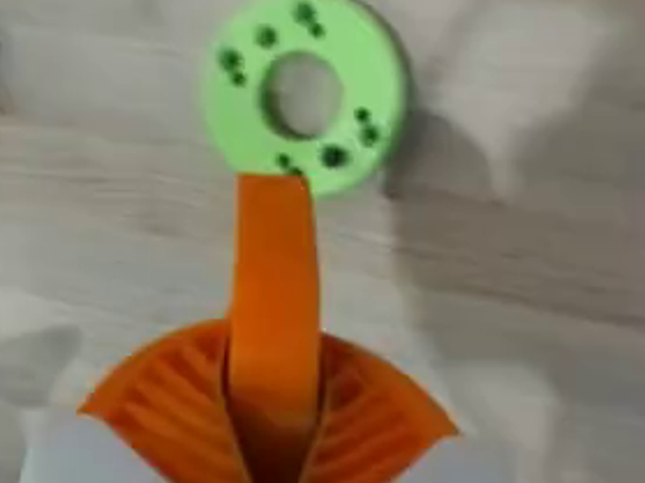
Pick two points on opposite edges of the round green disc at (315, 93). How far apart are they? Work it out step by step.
Real span ≈ 8.8 cm
Endpoints: (204, 93), (405, 93)
Span in the image = 405 - 204 = 201 px
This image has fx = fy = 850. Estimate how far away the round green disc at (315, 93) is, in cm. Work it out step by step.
Depth = focal length × real span / span in the image = 850 × 8.8 / 201 = 37.2 cm
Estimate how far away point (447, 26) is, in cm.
35.8
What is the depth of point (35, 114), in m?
0.426
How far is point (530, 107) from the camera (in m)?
0.357
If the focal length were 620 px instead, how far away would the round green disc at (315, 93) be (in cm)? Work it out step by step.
Depth = focal length × real span / span in the image = 620 × 8.8 / 201 = 27.1 cm
